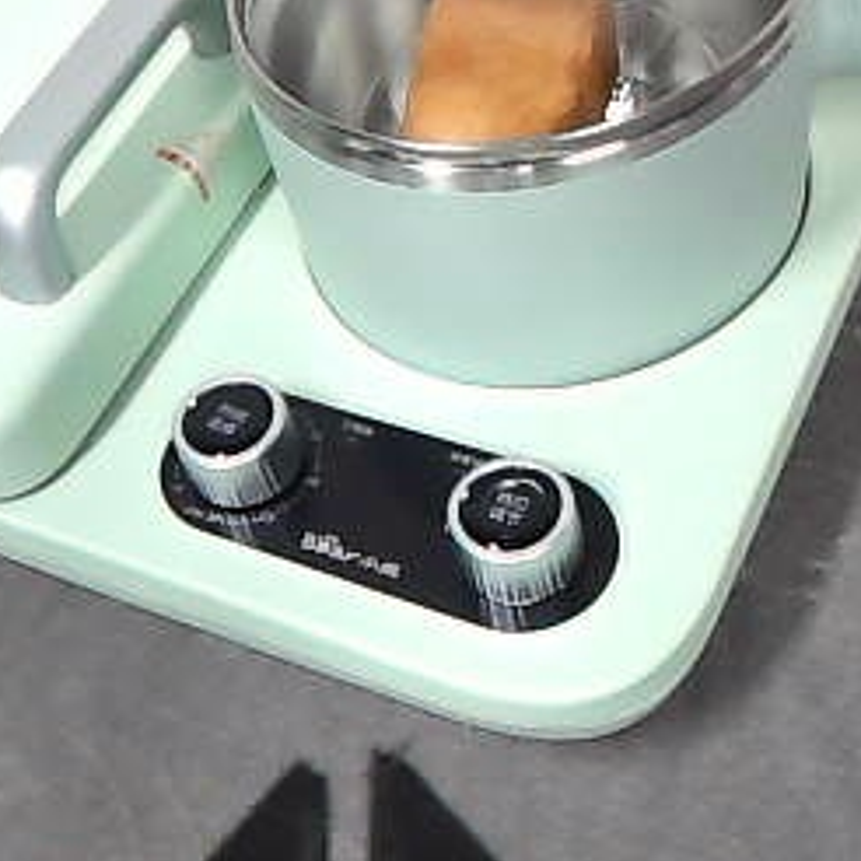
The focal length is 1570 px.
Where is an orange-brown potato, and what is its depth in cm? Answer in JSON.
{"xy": [516, 36], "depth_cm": 40.8}
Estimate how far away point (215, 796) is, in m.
0.446
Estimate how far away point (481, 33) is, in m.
0.409
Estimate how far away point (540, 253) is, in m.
0.396
